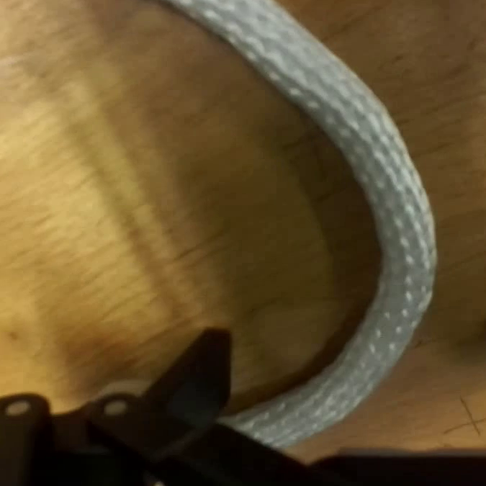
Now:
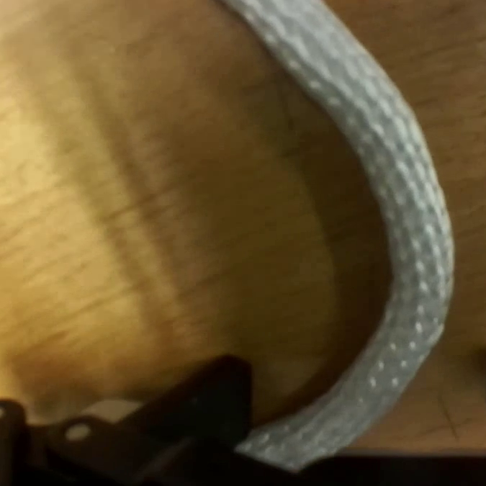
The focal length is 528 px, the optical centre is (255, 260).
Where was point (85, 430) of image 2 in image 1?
on the gripper
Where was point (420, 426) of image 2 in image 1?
[445, 423]
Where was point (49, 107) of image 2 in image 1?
[123, 172]
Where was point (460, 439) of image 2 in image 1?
[482, 433]
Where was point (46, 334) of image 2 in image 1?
[121, 360]
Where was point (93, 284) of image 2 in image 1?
[161, 316]
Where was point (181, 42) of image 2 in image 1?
[231, 113]
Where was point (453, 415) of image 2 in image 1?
[474, 413]
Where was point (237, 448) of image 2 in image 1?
on the gripper
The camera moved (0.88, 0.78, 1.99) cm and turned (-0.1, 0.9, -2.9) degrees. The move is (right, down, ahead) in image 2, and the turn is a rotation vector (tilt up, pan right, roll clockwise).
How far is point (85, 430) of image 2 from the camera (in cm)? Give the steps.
Same point in image 1: it moves with the camera, so can't triangulate
Estimated depth ≈ 9.9 cm
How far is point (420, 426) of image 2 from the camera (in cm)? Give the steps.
Same point in image 1: (445, 423)
Lens distortion: small
With the camera's turn undone = (445, 423) rotated by (0.1, -0.9, 2.9) degrees = (427, 430)
Shift in x = 427 − 420 = 7 px, too small to triangulate
Estimated depth ≈ 14.4 cm
